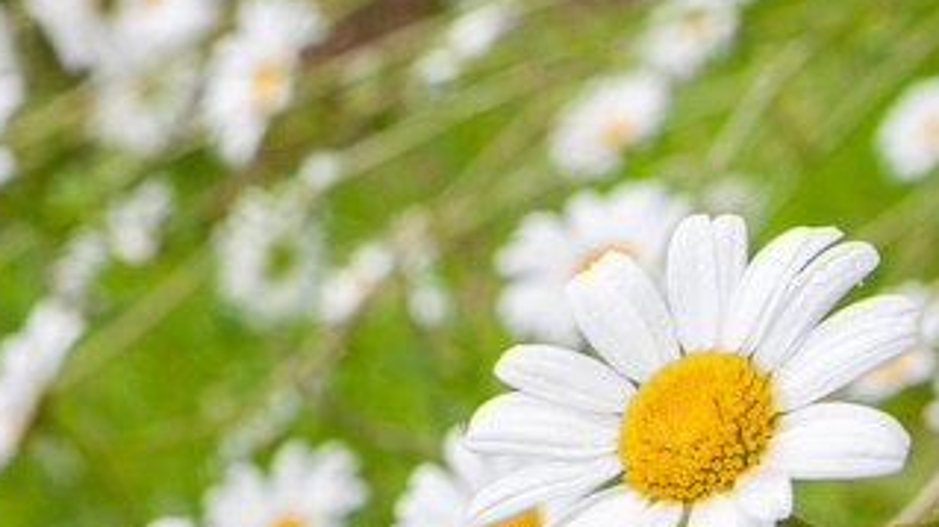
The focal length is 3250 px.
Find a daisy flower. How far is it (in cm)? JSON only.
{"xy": [687, 422], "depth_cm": 29.7}
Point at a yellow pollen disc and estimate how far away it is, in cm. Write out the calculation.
Pixel: (696, 425)
Endpoints: (628, 481), (760, 372)
Apparent size = √((760 − 628)² + (481 − 372)²) = 171 px
True size ≈ 1.6 cm
Distance = focal length × true size ÷ apparent size = 3250 × 1.6 ÷ 171 = 30.4 cm
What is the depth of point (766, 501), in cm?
28.2
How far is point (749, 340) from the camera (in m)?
0.300
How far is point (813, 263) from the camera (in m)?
0.293
